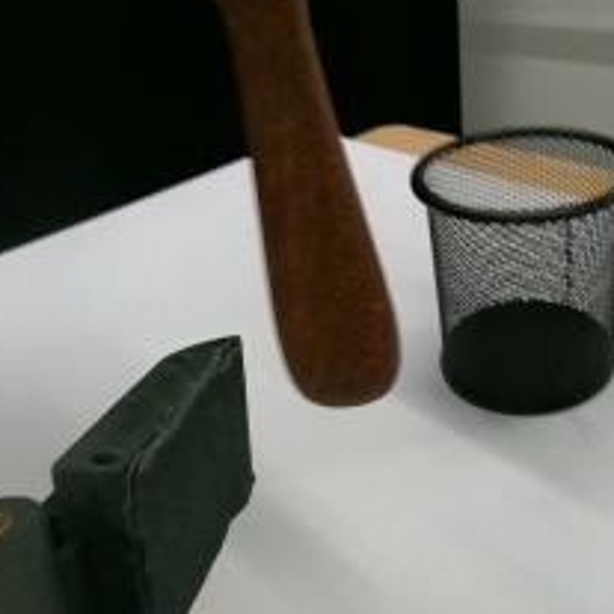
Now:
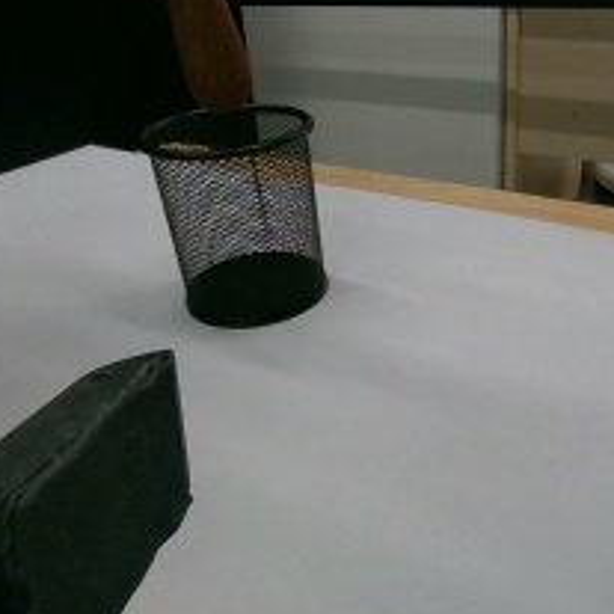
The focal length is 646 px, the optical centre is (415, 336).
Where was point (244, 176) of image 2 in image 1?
[554, 243]
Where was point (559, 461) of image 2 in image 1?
out of view
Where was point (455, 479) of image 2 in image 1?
out of view
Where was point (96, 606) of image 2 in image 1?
on the gripper
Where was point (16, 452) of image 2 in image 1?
on the gripper
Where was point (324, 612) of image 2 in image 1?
out of view
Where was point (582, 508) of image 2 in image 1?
out of view
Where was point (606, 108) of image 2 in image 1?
out of view
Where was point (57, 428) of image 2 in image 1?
on the gripper
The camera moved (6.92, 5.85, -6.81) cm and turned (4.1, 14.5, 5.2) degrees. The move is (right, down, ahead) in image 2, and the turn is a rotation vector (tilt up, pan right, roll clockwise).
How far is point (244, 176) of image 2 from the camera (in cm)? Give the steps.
Match in image 1: (554, 243)
Lens distortion: small
Corrected for the turn = (554, 243) rotated by (-4.1, -14.5, -5.2) degrees = (381, 287)
Parallax in x = 381 - 244 = 137 px
Pixels from centre = 381 - 415 = -34 px
Depth = (focal length * move right - pixels from centre * move ahead) / parallax = (646 * 6.92 - (-34) * (-6.81)) / 137 = (4470.32 - 231.54) / 137 = 4238.78 / 137 = 30.9 cm
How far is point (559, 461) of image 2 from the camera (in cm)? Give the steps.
Match in image 1: out of view, so can't triangulate
Depth by eye: about 25.5 cm
